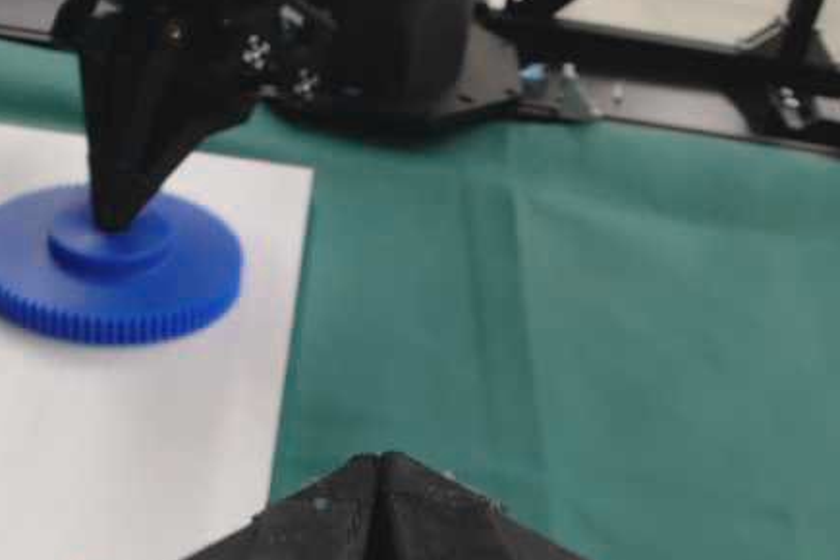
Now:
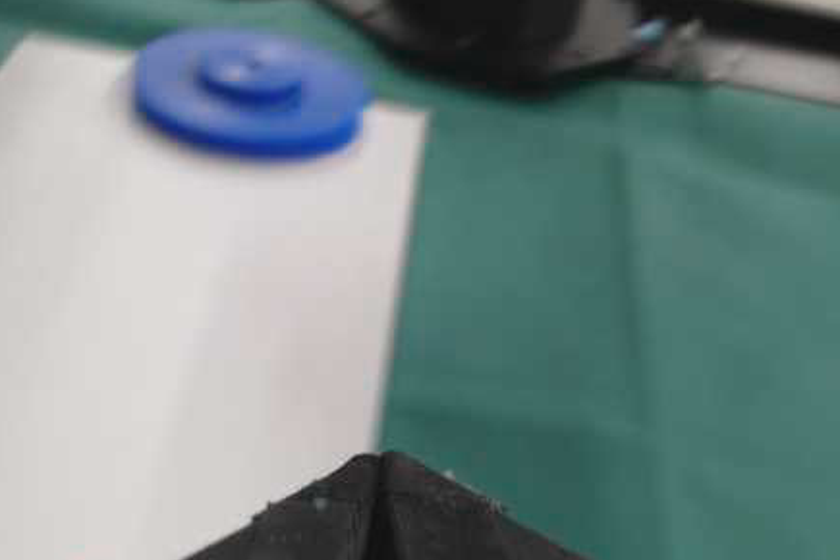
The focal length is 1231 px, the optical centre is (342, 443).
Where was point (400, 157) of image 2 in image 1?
[291, 209]
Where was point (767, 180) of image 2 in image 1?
[650, 212]
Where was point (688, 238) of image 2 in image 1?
[574, 273]
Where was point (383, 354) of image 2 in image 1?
[277, 406]
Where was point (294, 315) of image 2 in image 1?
[188, 373]
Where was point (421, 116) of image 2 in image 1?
[309, 171]
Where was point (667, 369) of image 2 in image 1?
[556, 404]
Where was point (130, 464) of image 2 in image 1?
[27, 532]
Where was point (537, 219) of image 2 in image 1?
[427, 263]
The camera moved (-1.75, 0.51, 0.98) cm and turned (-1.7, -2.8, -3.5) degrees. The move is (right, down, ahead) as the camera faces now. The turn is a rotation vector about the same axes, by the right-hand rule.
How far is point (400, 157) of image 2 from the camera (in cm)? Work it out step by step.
In image 1: (291, 209)
Lens distortion: small
Without the rotation = (291, 209) rotated by (1.7, 2.8, 3.5) degrees = (367, 170)
Parallax in x = 367 − 400 = -33 px
Pixels from centre = 367 − 342 = 25 px
Depth = (focal length × move right − pixels from centre × move ahead) / parallax = (1231 × (-1.75) − 25 × 0.98) / (-33) = (-2154.25 − 24.5) / (-33) = -2178.75 / (-33) = 66.0 cm
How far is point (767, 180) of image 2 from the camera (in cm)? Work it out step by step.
In image 1: (650, 212)
Lens distortion: small
Without the rotation = (650, 212) rotated by (1.7, 2.8, 3.5) degrees = (732, 192)
Parallax in x = 732 − 767 = -35 px
Pixels from centre = 732 − 342 = 390 px
Depth = (focal length × move right − pixels from centre × move ahead) / parallax = (1231 × (-1.75) − 390 × 0.98) / (-35) = (-2154.25 − 382.2) / (-35) = -2536.45 / (-35) = 72.5 cm
